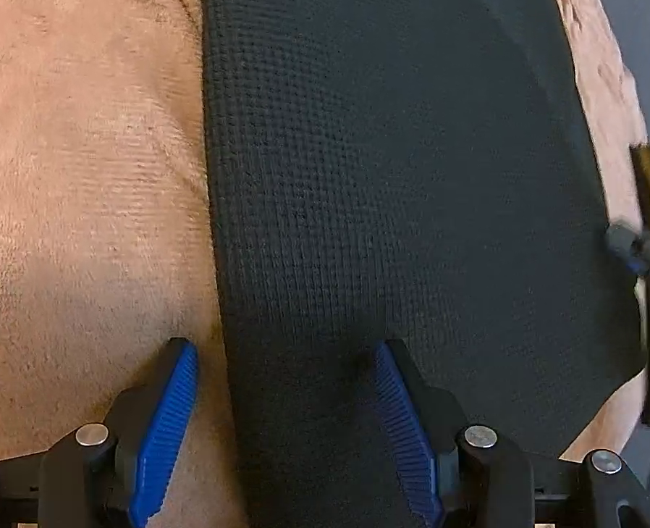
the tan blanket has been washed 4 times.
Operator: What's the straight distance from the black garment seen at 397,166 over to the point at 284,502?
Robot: Approx. 11.5 cm
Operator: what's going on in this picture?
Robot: a gripper with blue-padded fingers is over a textured black cloth lying on a fuzzy tan blanket.
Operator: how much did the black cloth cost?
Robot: i can't tell the price of the black cloth from a photo.
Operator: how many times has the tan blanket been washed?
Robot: the tan blanket has been washed 4 times.
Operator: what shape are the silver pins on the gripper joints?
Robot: round, like flat discs
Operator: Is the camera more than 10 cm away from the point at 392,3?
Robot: Yes
